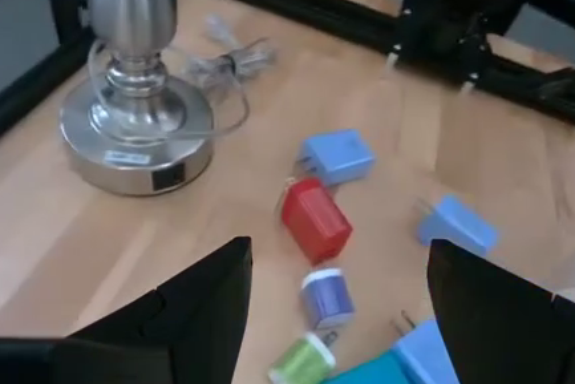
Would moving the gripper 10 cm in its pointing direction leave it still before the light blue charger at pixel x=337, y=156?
Yep.
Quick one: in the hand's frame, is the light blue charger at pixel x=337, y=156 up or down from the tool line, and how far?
Down by 6.1 cm.
